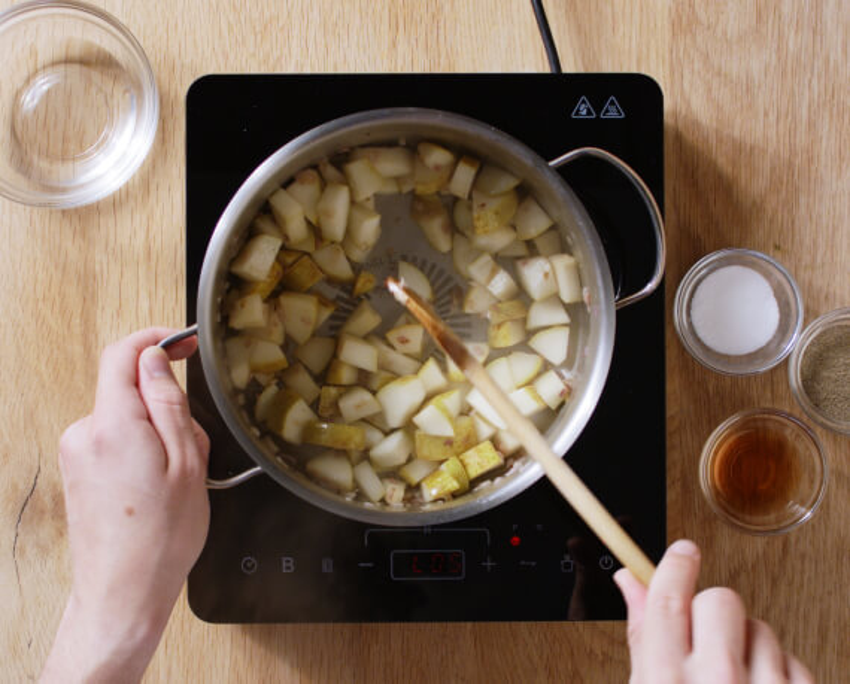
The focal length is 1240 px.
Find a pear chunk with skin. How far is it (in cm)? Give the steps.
Pixel: (433, 221)
Endpoints: (419, 194), (448, 252)
Size in the image = sqrt((448 - 419)^2 + (252 - 194)^2) = 65 px
Real size ≈ 3.9 cm
Depth = focal length * real size / size in the image = 1240 * 3.9 / 65 = 74.4 cm
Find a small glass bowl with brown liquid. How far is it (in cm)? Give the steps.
Pixel: (764, 471)
Endpoints: (713, 432), (814, 510)
Size in the image = sqrt((814 - 713)^2 + (510 - 432)^2) = 128 px
Real size ≈ 7.9 cm
Depth = focal length * real size / size in the image = 1240 * 7.9 / 128 = 76.5 cm
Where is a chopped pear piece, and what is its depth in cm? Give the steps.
Pixel: (386, 160)
Endpoints: (352, 152), (412, 166)
Size in the image = sqrt((412 - 352)^2 + (166 - 152)^2) = 62 px
Real size ≈ 3.6 cm
Depth = focal length * real size / size in the image = 1240 * 3.6 / 62 = 72.0 cm
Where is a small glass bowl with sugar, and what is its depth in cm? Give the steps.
Pixel: (738, 312)
Endpoints: (679, 285), (797, 339)
Size in the image = sqrt((797 - 679)^2 + (339 - 285)^2) = 130 px
Real size ≈ 8.0 cm
Depth = focal length * real size / size in the image = 1240 * 8.0 / 130 = 76.3 cm
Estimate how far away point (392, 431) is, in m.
0.741
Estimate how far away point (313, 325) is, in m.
0.738
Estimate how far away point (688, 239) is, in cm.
77.7
